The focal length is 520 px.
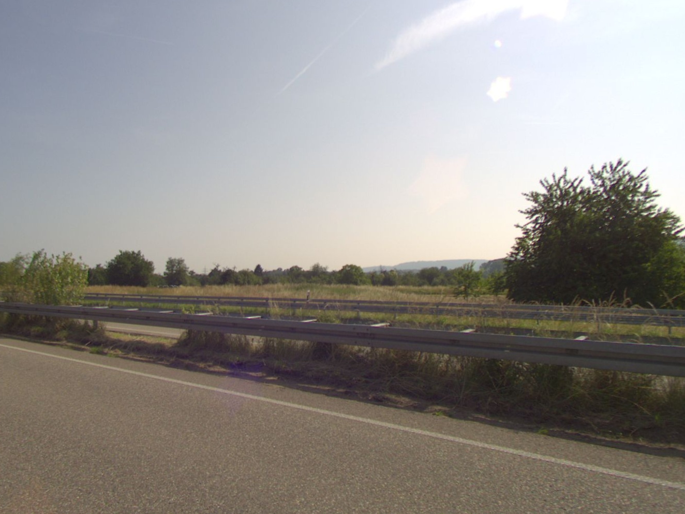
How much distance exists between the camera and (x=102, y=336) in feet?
38.1

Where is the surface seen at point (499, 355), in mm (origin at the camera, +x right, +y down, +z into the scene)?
(1819, 1133, 6352)

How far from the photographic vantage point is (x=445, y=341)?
22.3 feet

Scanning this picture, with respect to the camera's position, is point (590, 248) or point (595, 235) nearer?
point (595, 235)

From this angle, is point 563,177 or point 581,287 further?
point 563,177

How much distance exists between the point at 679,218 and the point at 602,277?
6763 mm

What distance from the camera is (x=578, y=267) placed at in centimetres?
3546

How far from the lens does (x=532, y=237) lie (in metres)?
42.6

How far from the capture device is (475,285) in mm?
53168

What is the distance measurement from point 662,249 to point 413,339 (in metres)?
36.2

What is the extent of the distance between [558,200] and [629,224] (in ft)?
17.5

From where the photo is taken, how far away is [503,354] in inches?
250

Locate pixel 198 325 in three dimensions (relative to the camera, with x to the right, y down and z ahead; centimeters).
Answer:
(-270, 125, 937)

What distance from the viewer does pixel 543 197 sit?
41.7 m

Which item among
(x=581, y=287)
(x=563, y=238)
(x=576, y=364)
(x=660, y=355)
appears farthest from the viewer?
(x=563, y=238)

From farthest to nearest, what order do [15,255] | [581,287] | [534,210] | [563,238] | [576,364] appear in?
[534,210]
[563,238]
[581,287]
[15,255]
[576,364]

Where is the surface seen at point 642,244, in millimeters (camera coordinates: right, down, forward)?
(19899, -815, 37586)

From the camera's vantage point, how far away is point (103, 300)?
476 inches

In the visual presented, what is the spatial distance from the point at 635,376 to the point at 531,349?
1.02 m

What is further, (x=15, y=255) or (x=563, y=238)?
(x=563, y=238)

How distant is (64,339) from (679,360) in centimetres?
1209

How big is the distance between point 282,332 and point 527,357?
3650mm

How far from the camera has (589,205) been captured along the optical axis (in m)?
41.1
